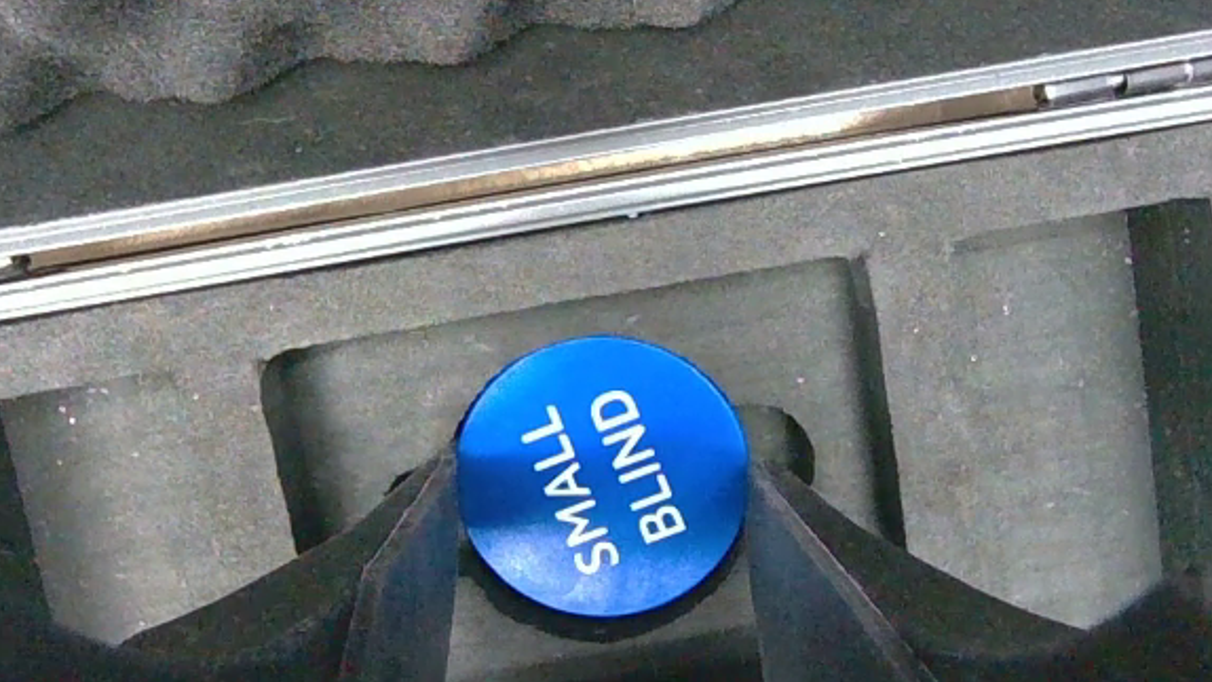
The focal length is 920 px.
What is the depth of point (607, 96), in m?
0.127
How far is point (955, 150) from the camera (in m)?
0.133
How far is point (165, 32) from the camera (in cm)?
12.1
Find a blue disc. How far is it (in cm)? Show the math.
Position in the image: (600, 448)
Opposite edges: (602, 336), (602, 617)
Size in pixels = 617 − 336 = 281 px
True size ≈ 4.5 cm
Distance from the camera = focal length × true size / size in pixels = 920 × 4.5 / 281 = 14.7 cm
